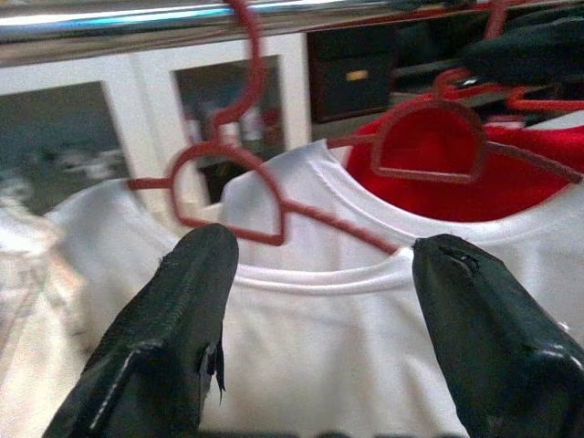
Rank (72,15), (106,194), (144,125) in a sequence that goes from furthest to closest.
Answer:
1. (144,125)
2. (106,194)
3. (72,15)

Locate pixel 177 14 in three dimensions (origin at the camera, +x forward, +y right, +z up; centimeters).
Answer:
(14.7, -4.7, 8.2)

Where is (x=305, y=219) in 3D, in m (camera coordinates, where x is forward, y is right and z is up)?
(0.295, 0.009, 0.000)

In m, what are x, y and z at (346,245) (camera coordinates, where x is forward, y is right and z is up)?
(0.289, 0.041, -0.020)

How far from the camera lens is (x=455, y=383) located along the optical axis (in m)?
0.077

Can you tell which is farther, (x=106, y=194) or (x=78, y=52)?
(x=106, y=194)

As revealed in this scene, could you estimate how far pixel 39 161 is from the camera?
31.62 inches

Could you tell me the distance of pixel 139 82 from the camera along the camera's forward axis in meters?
0.676

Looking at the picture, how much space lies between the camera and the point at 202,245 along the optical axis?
86mm

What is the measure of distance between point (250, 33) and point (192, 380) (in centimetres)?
13.8

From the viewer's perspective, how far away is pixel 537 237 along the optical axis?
0.253 m

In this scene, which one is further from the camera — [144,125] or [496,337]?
[144,125]

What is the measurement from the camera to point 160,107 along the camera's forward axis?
0.712 m

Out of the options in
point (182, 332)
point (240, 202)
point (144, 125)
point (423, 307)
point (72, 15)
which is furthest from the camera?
point (144, 125)

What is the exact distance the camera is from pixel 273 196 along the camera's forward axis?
29.9cm

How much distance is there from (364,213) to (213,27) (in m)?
0.170

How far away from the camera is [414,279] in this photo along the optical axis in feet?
0.341

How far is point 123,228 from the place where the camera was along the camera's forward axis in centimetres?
22.9

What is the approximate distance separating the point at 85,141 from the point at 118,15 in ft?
2.421

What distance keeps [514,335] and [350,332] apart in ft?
0.566

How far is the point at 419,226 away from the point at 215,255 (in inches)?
8.45

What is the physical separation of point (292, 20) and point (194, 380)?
159 millimetres
